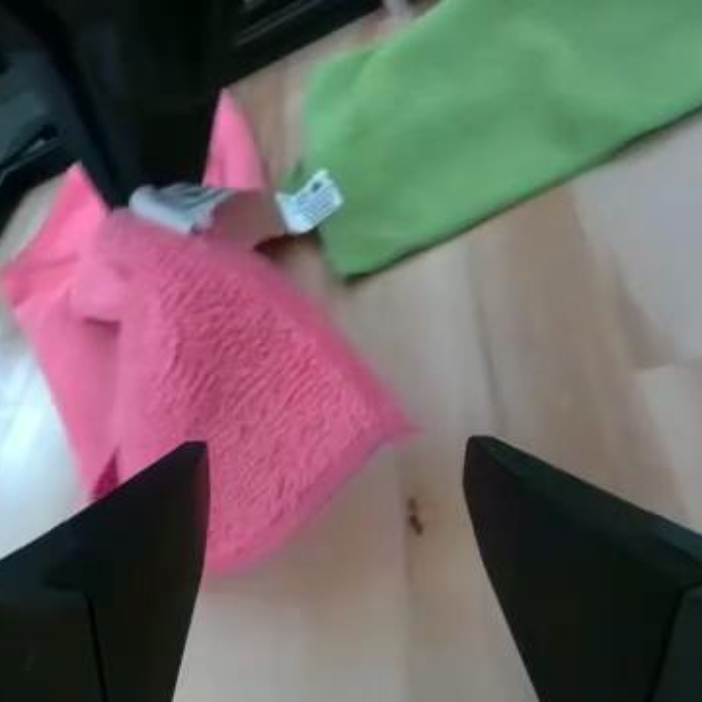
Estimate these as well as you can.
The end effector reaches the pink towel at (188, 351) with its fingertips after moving 29 millimetres to the left, 10 millimetres up and 31 millimetres forward.
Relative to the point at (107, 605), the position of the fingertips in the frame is higher.
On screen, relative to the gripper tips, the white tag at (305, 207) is higher.
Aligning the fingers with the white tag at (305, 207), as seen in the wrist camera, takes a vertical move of 25 millimetres up.
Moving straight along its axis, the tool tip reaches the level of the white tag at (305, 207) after 163 millimetres.
